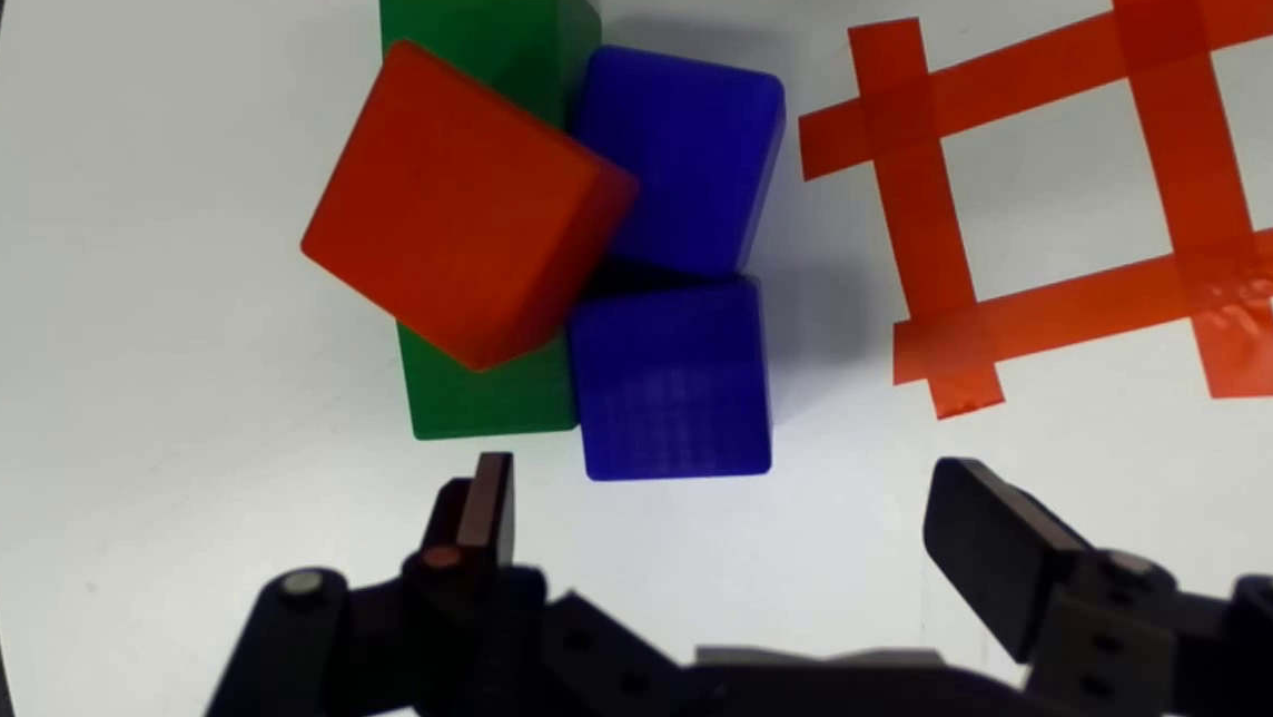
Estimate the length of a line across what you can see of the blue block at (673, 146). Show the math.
True size ~ 4.9 cm
Edge pixels: (648, 262), (692, 60)
Size in pixels = sqrt((692 - 648)**2 + (262 - 60)**2) = 207 px
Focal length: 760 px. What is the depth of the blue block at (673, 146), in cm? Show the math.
Distance from the camera = focal length * true size / size in pixels = 760 * 4.9 / 207 = 18.0 cm
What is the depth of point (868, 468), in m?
0.235
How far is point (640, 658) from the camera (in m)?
0.089
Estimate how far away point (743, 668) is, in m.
0.086
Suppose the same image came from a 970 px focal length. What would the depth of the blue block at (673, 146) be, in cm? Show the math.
Distance from the camera = focal length * true size / size in pixels = 970 * 4.9 / 207 = 23.0 cm
